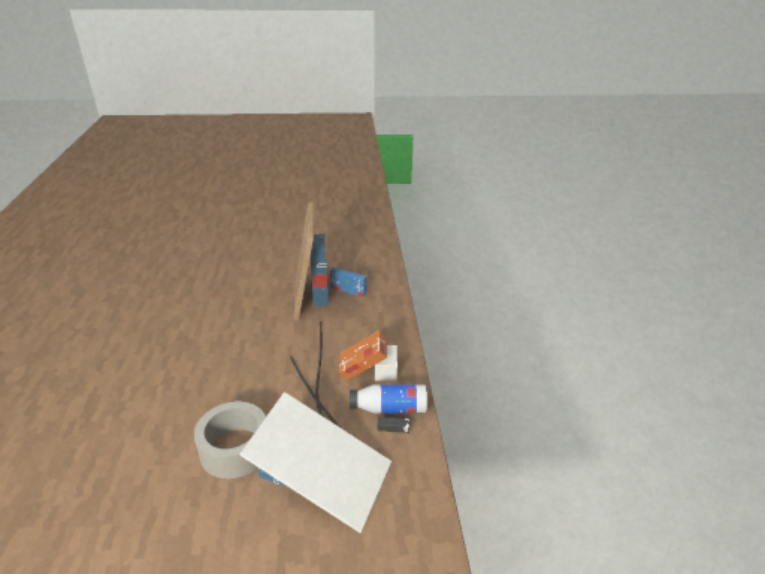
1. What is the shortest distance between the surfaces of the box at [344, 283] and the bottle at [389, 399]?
about 11.4 in
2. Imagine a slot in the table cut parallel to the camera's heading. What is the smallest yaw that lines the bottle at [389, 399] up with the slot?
about 88 deg
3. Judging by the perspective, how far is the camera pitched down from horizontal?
about 35 deg
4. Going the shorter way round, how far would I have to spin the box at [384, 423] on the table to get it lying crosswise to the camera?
about 5 deg
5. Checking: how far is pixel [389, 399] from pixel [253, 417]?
about 8.3 in
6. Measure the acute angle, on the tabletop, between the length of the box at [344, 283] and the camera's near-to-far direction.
about 67 deg
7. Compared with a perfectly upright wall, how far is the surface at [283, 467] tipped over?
about 65 deg
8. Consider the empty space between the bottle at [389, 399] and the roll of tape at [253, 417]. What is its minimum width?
about 5.2 in
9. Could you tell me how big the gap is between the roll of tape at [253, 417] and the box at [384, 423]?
about 6.5 in
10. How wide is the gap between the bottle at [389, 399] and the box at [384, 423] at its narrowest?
about 0.4 in
